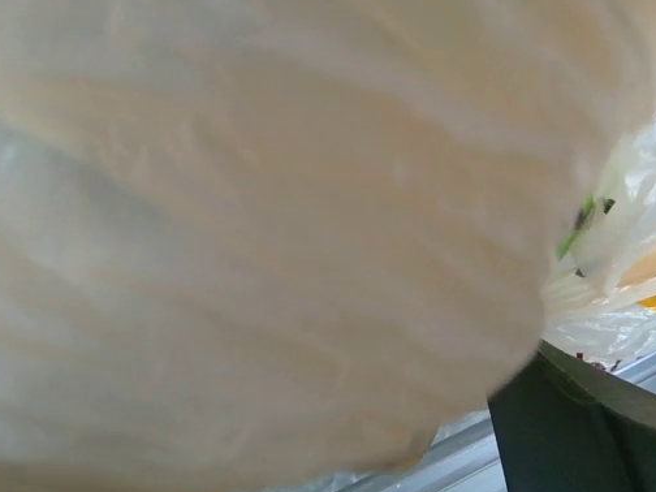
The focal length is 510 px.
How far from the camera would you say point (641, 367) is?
11.20 inches

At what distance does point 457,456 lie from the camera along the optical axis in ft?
0.810

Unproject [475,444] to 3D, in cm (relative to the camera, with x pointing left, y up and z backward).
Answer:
(-7.5, -10.0, -25.0)

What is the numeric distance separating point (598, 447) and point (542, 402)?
0.073 ft

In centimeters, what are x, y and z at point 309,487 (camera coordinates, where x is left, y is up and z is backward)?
(0.8, -10.5, -21.8)

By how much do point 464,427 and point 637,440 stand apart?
0.195 meters

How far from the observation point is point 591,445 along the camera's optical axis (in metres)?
0.074

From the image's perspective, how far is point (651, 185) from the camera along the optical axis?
0.474 ft

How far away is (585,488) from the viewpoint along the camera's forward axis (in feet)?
0.249

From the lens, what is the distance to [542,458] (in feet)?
0.309

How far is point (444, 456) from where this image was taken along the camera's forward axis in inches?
9.60

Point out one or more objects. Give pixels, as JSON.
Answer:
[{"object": "plastic bag", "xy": [244, 206]}]

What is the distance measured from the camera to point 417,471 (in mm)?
239
